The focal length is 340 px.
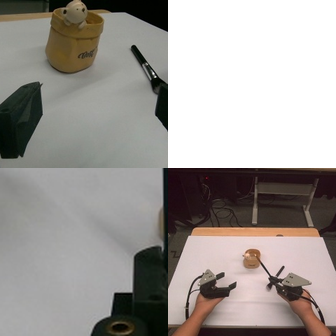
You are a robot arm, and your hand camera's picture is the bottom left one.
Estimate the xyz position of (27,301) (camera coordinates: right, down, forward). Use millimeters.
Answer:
(-35, 31, 220)

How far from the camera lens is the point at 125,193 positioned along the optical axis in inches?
12.97

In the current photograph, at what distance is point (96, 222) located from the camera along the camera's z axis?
0.29 metres

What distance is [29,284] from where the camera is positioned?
232 mm

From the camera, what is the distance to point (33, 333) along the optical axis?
7.89 inches

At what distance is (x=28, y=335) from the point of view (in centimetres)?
20.0

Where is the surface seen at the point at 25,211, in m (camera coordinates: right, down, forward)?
(-0.048, -0.034, 0.297)

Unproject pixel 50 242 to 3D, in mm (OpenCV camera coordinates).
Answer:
(-25, -7, 266)

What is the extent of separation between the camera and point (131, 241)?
0.888 feet

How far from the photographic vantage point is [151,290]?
0.234ft

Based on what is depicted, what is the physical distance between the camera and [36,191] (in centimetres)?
32.5

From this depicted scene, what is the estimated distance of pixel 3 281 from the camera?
0.23 meters

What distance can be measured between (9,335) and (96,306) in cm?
5.4

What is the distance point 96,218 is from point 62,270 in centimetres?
7.2
